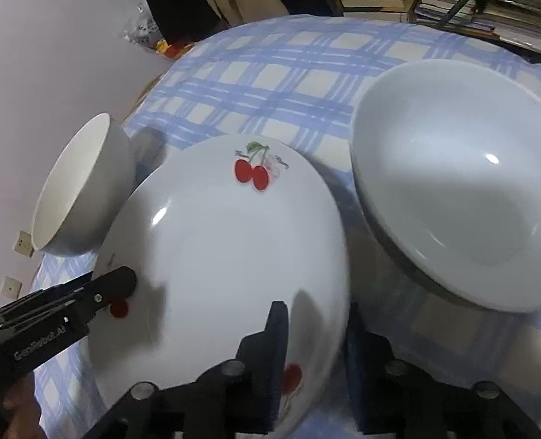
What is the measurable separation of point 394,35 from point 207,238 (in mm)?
220

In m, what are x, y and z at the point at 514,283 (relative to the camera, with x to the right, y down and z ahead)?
(0.079, 0.020, 0.073)

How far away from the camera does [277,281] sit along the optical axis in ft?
0.497

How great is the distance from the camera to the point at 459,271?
72 millimetres

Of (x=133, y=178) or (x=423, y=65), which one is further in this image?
(x=133, y=178)

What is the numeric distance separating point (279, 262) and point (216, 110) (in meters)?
0.164

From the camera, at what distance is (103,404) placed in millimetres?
183

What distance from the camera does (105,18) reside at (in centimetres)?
76.3

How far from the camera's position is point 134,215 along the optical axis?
8.15 inches

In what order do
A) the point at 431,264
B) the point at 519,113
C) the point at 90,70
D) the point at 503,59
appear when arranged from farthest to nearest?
the point at 90,70, the point at 503,59, the point at 519,113, the point at 431,264

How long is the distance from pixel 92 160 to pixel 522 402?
376 mm

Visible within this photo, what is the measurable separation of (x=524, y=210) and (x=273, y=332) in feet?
0.414

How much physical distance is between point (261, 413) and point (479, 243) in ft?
0.385

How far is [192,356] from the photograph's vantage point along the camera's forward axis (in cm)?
15.9

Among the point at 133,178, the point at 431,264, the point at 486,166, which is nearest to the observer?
the point at 431,264

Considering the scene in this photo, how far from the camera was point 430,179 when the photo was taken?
129 millimetres

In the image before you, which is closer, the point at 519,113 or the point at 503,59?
the point at 519,113

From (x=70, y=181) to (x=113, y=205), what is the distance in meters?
0.110

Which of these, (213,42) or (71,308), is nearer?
(71,308)

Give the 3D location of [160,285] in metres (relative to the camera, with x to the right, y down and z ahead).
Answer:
(-0.077, 0.044, 0.194)

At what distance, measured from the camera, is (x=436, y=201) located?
0.419 ft

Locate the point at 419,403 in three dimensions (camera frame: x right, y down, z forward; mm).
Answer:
(34, 44, 55)

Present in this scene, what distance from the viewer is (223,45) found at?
33.0cm
